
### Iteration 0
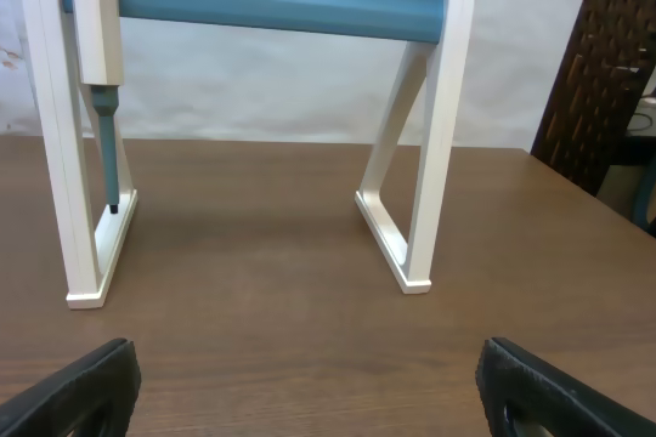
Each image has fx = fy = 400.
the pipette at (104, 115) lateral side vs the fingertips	left
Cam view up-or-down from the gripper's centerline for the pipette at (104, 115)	up

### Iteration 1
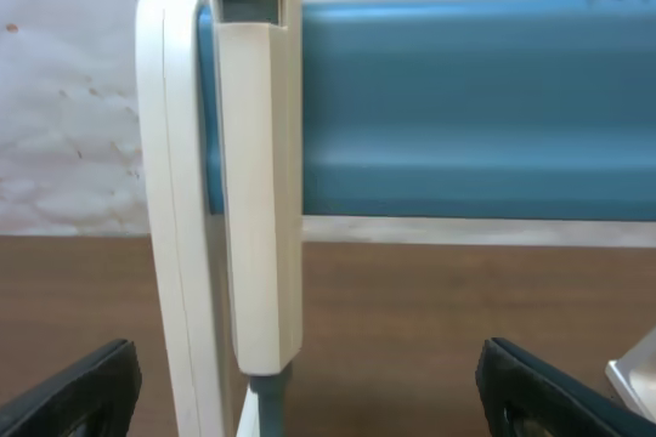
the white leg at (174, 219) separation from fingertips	7.1 cm
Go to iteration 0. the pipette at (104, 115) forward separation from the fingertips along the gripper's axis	18.9 cm
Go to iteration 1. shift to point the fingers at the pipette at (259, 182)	left: 1.5 cm, up: 2.8 cm
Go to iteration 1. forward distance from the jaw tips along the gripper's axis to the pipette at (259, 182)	3.5 cm
